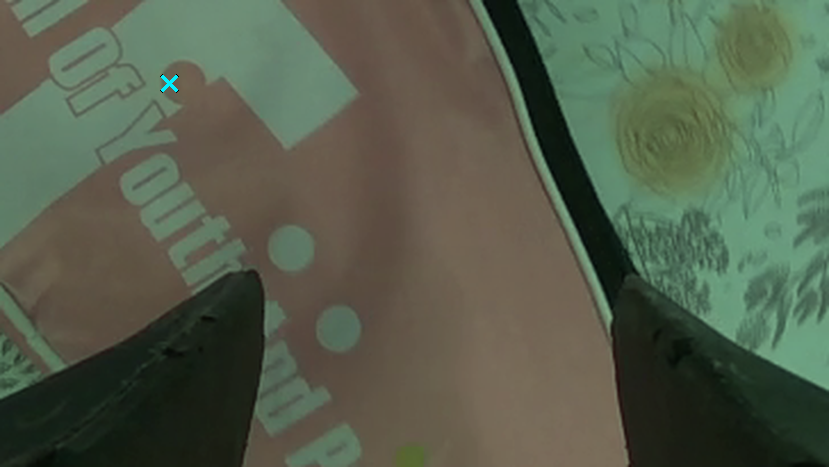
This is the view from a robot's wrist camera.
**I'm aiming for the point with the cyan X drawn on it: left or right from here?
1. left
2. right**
1.

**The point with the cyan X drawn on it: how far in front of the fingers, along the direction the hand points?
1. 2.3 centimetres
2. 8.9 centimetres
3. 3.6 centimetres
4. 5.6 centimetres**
2.

